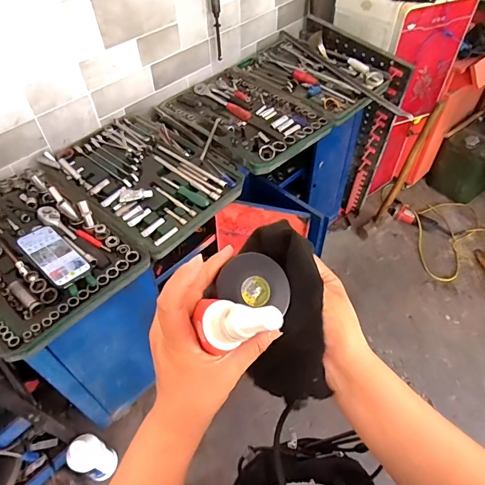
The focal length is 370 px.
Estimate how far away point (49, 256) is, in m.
0.735
